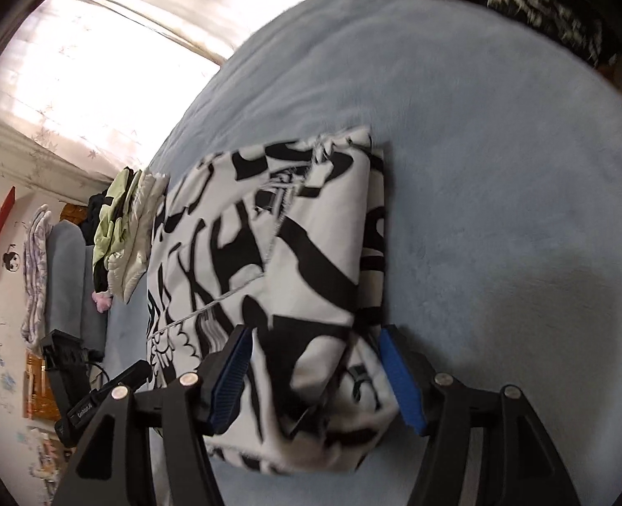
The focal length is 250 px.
checking depth order, the point at x=170, y=91 or the point at x=475, y=257 nearer the camera?
The point at x=475, y=257
checking depth order, the point at x=401, y=310 or the point at x=410, y=168 nearer the camera?
The point at x=401, y=310
checking depth order, the point at x=495, y=192 or the point at x=188, y=164 nearer the camera?
The point at x=495, y=192
